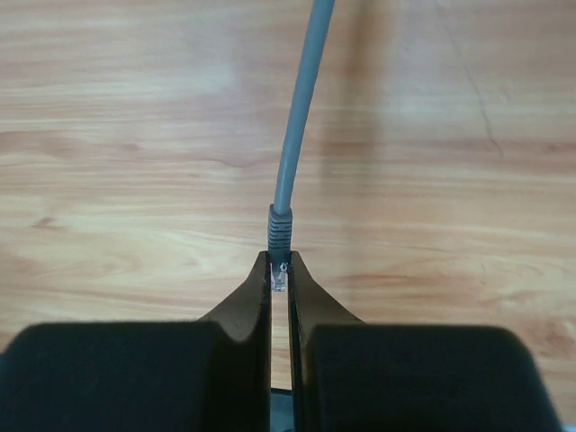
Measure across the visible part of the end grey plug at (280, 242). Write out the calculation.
Actual size ≈ 3.3 cm
Opposite edges: (280, 215), (280, 290)
Size in the image = 290 - 215 = 75 px
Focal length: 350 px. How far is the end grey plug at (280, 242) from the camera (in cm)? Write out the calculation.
Depth = focal length × actual size / size in the image = 350 × 3.3 / 75 = 15.4 cm
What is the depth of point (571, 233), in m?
0.179
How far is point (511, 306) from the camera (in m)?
0.218
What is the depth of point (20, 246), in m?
0.267
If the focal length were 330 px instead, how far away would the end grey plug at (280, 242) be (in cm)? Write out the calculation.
Depth = focal length × actual size / size in the image = 330 × 3.3 / 75 = 14.5 cm
